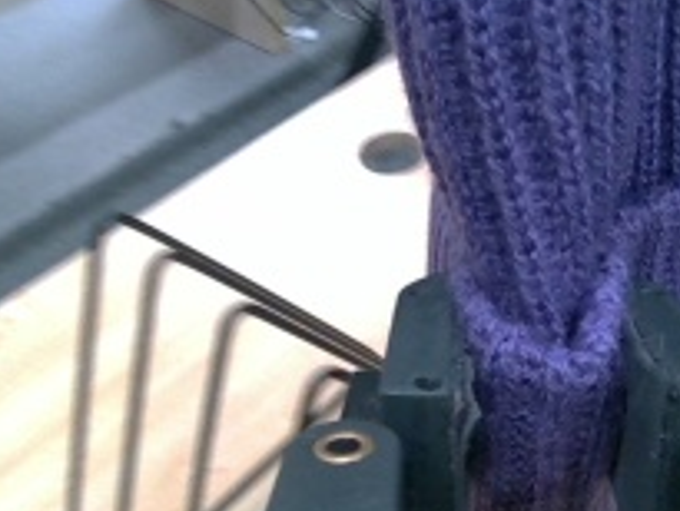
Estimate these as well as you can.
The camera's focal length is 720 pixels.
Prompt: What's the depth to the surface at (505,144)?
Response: 78 mm

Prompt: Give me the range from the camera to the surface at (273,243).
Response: 466 mm

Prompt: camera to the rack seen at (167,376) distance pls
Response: 403 mm

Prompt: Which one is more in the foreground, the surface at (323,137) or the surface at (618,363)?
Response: the surface at (618,363)

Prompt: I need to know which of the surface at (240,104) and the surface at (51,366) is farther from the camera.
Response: the surface at (240,104)

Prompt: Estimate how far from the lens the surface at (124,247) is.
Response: 480 mm

